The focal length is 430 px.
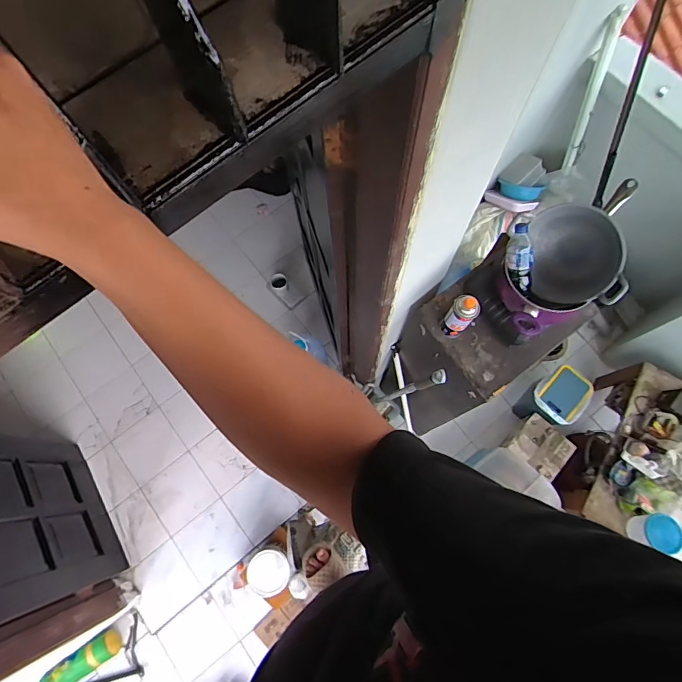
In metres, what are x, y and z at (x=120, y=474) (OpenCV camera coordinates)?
(-1.118, 0.675, 2.188)

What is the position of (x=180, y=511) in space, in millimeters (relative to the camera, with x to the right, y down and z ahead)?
(-799, 852, 2155)

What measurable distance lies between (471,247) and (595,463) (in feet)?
4.675

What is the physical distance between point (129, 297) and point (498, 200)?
2.309 metres

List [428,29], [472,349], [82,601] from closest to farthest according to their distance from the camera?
[428,29] < [472,349] < [82,601]

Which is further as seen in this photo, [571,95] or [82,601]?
[571,95]

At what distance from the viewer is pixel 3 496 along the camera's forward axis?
5.227ft

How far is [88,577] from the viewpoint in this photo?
1.771 m

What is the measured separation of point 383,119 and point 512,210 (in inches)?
73.24

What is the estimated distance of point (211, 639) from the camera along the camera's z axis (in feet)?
6.891

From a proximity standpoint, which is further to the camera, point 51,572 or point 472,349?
point 51,572

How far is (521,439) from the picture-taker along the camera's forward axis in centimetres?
218.1

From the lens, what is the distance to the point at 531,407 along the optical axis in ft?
7.137

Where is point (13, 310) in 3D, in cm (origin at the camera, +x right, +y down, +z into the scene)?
(-24.2, -2.2, 31.9)

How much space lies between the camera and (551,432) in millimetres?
2252

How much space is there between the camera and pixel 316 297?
7.720 feet

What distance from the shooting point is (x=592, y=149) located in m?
1.984

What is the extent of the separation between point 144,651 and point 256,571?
0.734 meters

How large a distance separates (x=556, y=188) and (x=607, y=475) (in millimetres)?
1463

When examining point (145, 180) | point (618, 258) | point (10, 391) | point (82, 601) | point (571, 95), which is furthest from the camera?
point (10, 391)

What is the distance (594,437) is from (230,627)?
214.8 cm

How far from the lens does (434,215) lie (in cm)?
110.4

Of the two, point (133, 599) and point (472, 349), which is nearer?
point (472, 349)
